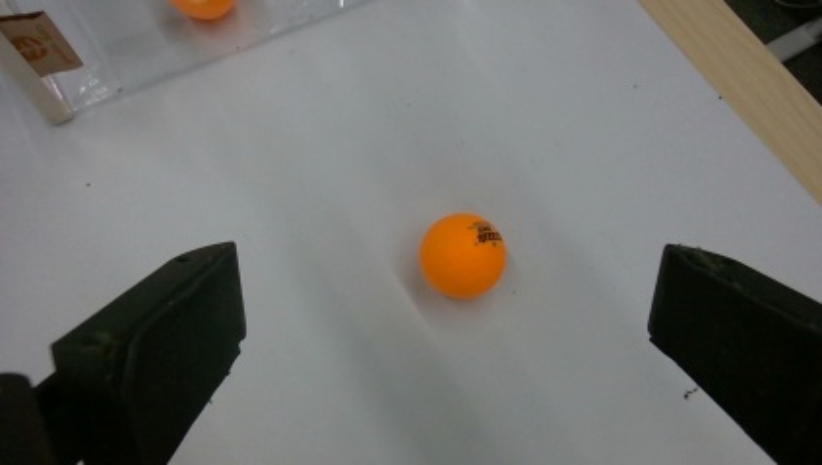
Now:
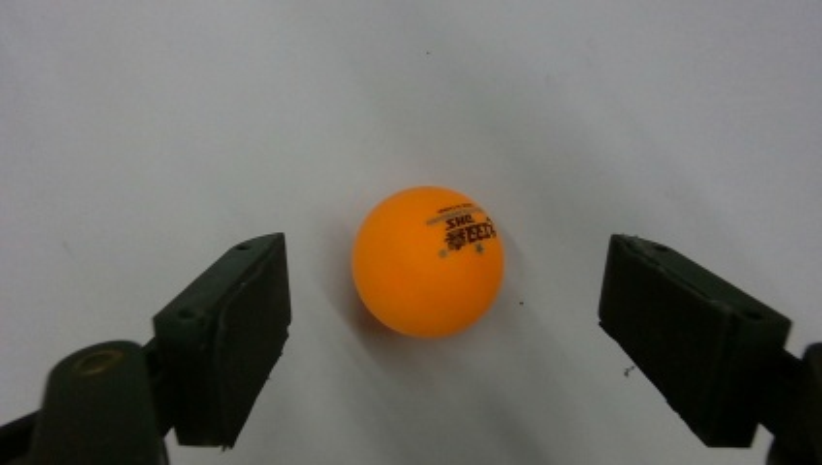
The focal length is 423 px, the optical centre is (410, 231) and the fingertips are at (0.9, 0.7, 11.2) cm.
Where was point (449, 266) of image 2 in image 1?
[478, 250]
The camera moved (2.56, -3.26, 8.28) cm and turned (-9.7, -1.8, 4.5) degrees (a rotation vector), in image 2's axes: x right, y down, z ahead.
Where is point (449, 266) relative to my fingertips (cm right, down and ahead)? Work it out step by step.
Same point in image 1: (478, 250)
Lens distortion: small
Without the rotation = (478, 250) rotated by (9.7, 1.8, -4.5) degrees = (491, 172)
Shift in y = 172 − 266 = -94 px
Pixels from centre = 172 − 231 = -59 px
Depth = (focal length × move down − pixels from centre × move ahead) / shift = (423 × (-3.26) − (-59) × 8.28) / (-94) = (-1378.98 − (-488.52)) / (-94) = -890.46 / (-94) = 9.5 cm
Right of the camera = (x − centre x) × depth / focal length = (449 − 410) × 9.5 / 423 = 0.9 cm
Down from the camera = (y − centre y) × depth / focal length = (266 − 231) × 9.5 / 423 = 0.8 cm
Offset = (right, down, depth) − fingertips = (0.9, 0.8, 9.5) − (0.9, 0.7, 11.2) = (0.0, 0.1, -1.7) cm
Between the fingers? yes
